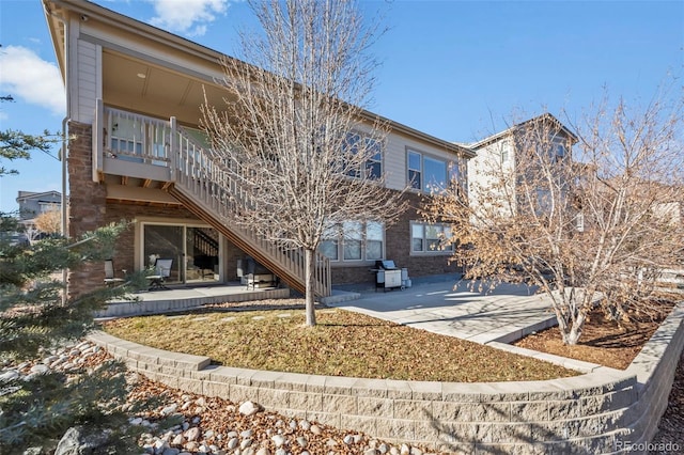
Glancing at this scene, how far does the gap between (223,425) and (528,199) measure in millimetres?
5639

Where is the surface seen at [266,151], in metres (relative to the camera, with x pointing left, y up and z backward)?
(1.36, 1.38, -5.96)

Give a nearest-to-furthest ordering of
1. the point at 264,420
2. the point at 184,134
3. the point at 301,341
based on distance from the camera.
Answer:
1. the point at 264,420
2. the point at 301,341
3. the point at 184,134

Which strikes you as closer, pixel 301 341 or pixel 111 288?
pixel 111 288

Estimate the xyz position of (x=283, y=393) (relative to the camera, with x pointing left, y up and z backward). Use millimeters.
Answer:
(633, -1806, -3582)

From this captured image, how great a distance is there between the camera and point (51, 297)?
6.77 feet

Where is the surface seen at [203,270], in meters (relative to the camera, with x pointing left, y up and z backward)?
(4.57, -1.43, -10.88)

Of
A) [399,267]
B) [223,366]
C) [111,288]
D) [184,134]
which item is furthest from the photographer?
[399,267]

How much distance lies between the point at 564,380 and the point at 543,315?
3.86m

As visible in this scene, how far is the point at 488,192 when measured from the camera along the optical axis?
6.00 metres

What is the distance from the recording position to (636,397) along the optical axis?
12.1 ft

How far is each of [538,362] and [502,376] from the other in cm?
83

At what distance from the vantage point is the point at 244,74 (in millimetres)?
6688

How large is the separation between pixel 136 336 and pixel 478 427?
5168 millimetres

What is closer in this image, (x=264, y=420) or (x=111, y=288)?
(x=111, y=288)

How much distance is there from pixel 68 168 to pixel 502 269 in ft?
29.1

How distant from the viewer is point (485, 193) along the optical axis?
6109 millimetres

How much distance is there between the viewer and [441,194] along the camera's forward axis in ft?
22.5

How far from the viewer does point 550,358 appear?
4.39m

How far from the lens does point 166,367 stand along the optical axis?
13.8 feet

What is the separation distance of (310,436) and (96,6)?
8845mm

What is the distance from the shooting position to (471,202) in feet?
21.4
